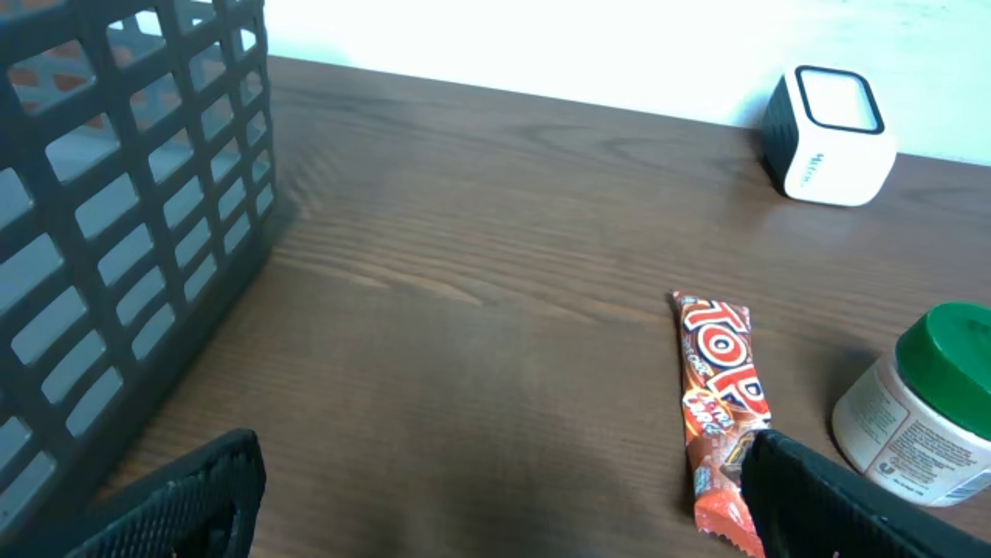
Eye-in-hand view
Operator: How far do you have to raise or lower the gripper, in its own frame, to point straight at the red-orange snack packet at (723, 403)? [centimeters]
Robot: down 10.7
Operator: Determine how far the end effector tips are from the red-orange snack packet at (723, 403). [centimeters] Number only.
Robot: 21.6
